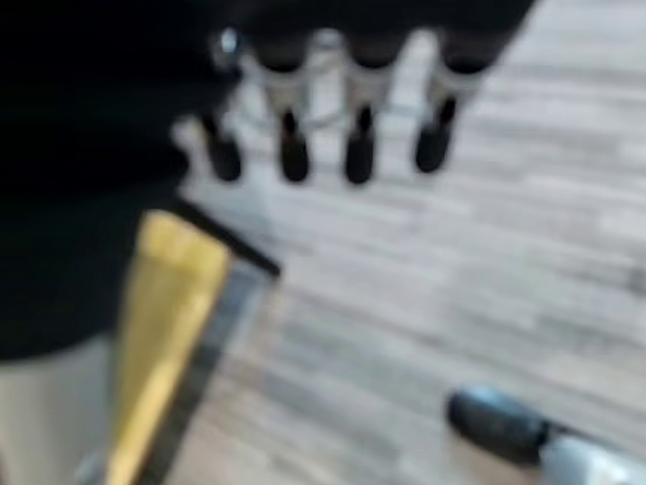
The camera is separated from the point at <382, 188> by 74 centimeters.
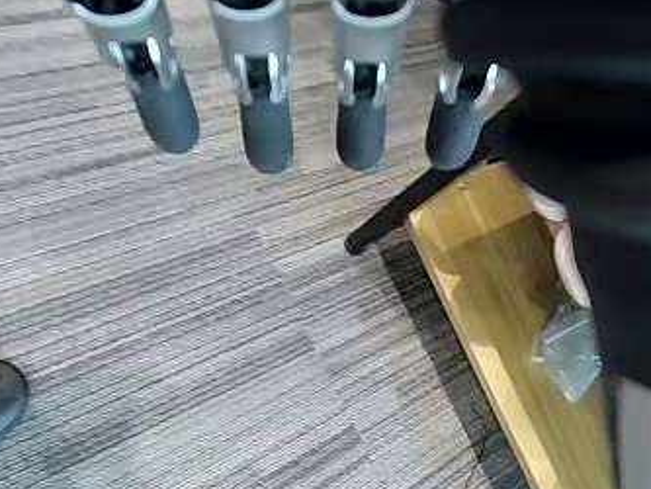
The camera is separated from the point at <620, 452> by 8 centimeters.
